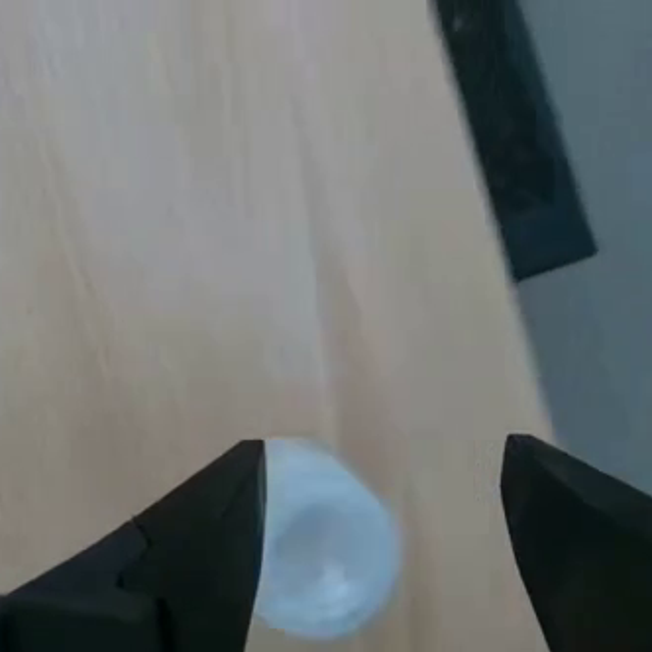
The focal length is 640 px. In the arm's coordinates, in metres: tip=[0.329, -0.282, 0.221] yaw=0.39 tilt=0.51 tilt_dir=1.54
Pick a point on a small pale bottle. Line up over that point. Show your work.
Small pale bottle: at (321, 539)
Where the gripper would land: (303, 449)
Error right in the image ≈ 0.005 m
Error up in the image ≈ -0.025 m
Image right, in the arm's axes = (cos(yaw), sin(yaw)) = (cos(0.39), sin(0.39)) = (0.925, 0.380)
Image up, in the arm's axes = (-sin(yaw), cos(yaw)) = (-0.380, 0.925)
Move = error right × image right + error up × image up = 0.005 × (0.925, 0.380) + (-0.025) × (-0.380, 0.925) = (0.014, -0.021) m
New position = tip + move = (0.329, -0.282) + (0.014, -0.021) = (0.343, -0.303) m
Distance to move = √(0.014² + (-0.021)²) = 0.025 m
Lined up before the move (within 0.02 m)? 0.025 ≥ 0.02, so no
